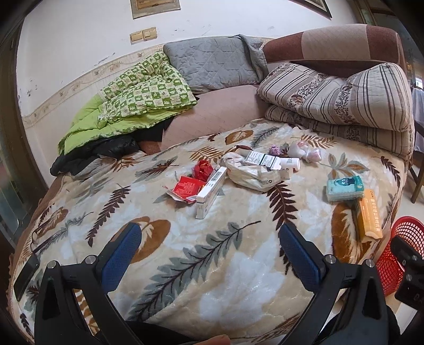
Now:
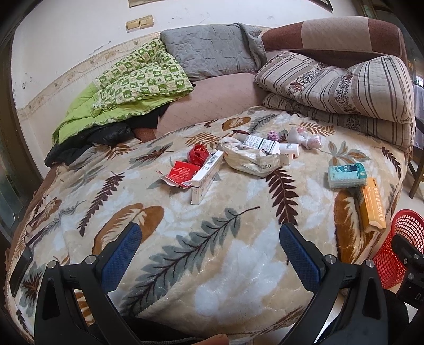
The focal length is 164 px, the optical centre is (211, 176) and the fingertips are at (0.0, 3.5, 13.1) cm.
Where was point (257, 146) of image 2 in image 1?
[258, 162]
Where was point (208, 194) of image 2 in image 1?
[212, 209]
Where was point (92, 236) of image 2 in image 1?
[100, 247]
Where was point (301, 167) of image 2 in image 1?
[301, 181]
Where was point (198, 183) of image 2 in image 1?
[203, 199]
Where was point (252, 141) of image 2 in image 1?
[254, 156]
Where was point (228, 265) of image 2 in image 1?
[231, 275]
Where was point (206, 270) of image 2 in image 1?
[211, 279]
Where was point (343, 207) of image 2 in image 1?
[340, 220]
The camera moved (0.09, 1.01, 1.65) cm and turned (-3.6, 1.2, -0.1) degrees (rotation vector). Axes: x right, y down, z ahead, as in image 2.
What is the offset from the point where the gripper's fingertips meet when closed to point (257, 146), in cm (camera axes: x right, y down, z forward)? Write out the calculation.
Same point in image 1: (258, 162)
Lens distortion: small
Corrected for the turn = (258, 162) rotated by (3.6, -1.2, 0.1) degrees = (255, 152)
Shift in y = 152 - 146 = 6 px, too small to triangulate
Depth by eye: about 33.5 cm
Right of the camera: about 9.8 cm
Down from the camera: about -6.3 cm
From the fingertips = (right, down, depth) - fingertips = (9.8, -6.3, 33.5) - (0.0, 3.5, 13.1) = (9.8, -9.8, 20.4) cm
Would the fingertips close on that exact spot? no
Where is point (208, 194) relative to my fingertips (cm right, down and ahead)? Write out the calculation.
Same point in image 1: (212, 209)
Lens distortion: small
Corrected for the turn = (212, 209) rotated by (3.6, -1.2, 0.1) degrees = (209, 198)
Shift in y = 198 - 194 = 4 px, too small to triangulate
Depth by eye: about 28.1 cm
Right of the camera = (x - centre x) * depth / focal length = (208 - 211) * 28.1 / 164 = -0.5 cm
Down from the camera = (y - centre y) * depth / focal length = (194 - 176) * 28.1 / 164 = 3.1 cm
From the fingertips = (right, down, depth) - fingertips = (-0.5, 3.1, 28.1) - (0.0, 3.5, 13.1) = (-0.5, -0.4, 15.0) cm
Would the fingertips close on that exact spot? no
